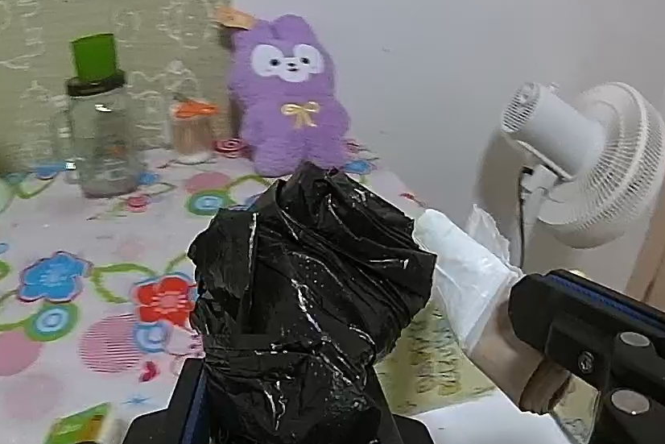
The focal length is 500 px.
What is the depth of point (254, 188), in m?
0.571
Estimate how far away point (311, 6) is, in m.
0.639
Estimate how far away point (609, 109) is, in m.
0.636
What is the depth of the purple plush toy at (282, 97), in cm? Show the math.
True span ≈ 11.8 cm
Edge pixels: (242, 107), (333, 85)
Span in pixels = √((333 - 242)² + (107 - 85)²) = 94 px
Depth = focal length × true span / span in pixels = 500 × 11.8 / 94 = 62.8 cm
